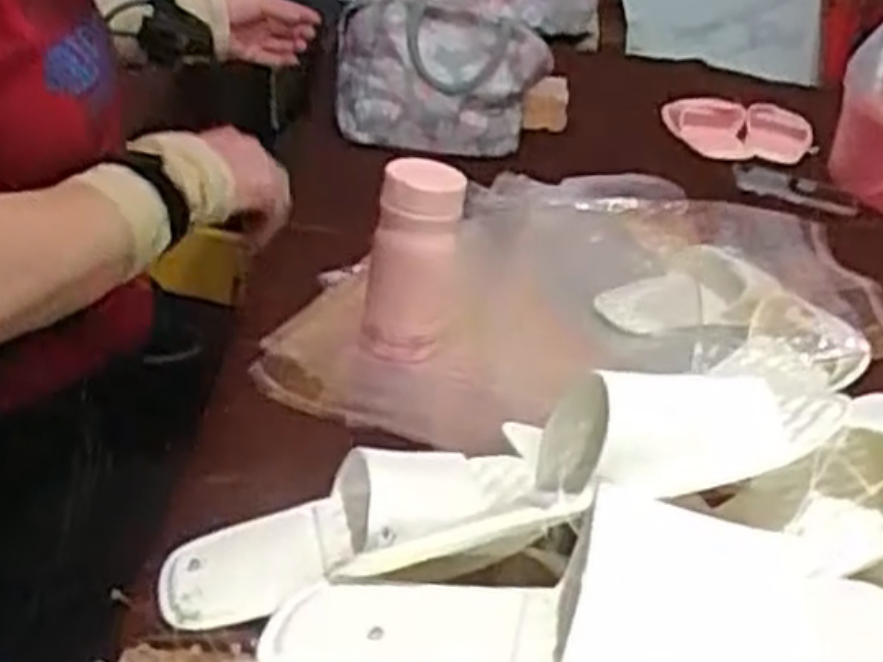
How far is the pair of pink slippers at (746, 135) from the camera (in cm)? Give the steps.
Endpoints: (663, 123), (814, 139)
Physical size ≈ 22.3 cm
Apparent size = √((814 − 663)² + (139 − 123)²) = 152 px
Focal length ≈ 1130 px
Distance from the camera = focal length × physical size ÷ apparent size = 1130 × 22.3 ÷ 152 = 165.8 cm
